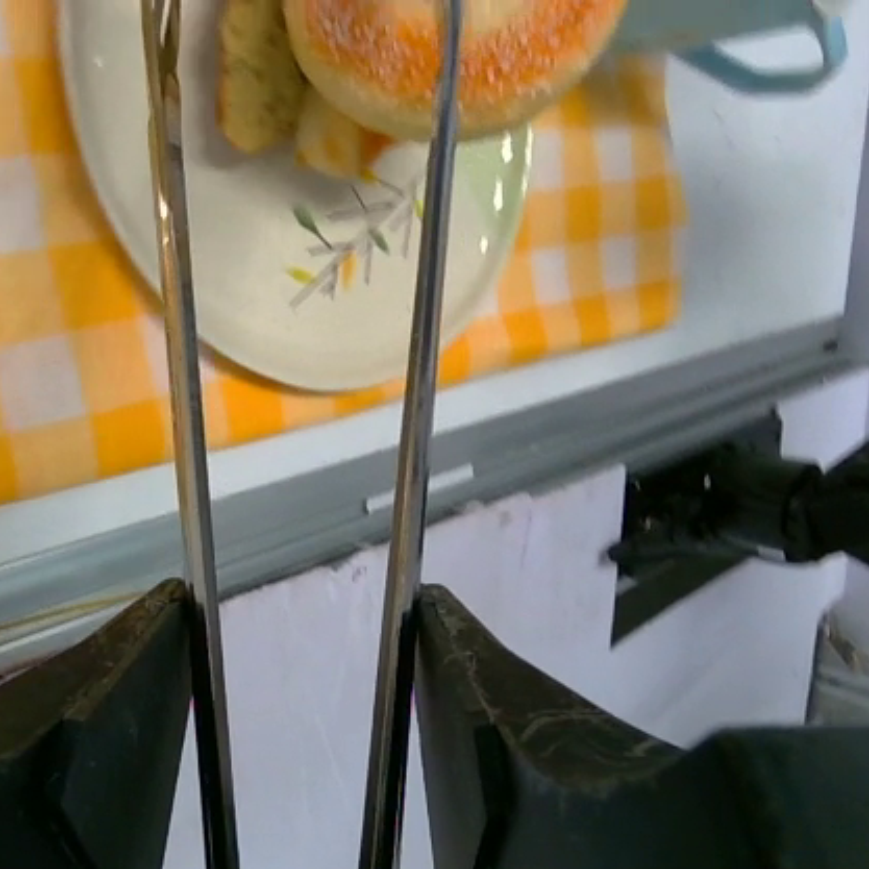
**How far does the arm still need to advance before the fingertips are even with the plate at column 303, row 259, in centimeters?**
17.9 centimeters

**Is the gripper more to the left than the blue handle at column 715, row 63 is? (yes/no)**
yes

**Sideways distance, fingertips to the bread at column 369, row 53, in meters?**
right by 0.014 meters

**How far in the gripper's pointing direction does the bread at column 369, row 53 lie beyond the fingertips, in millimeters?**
156 millimeters

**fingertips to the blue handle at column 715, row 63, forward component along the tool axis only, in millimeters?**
312 millimeters

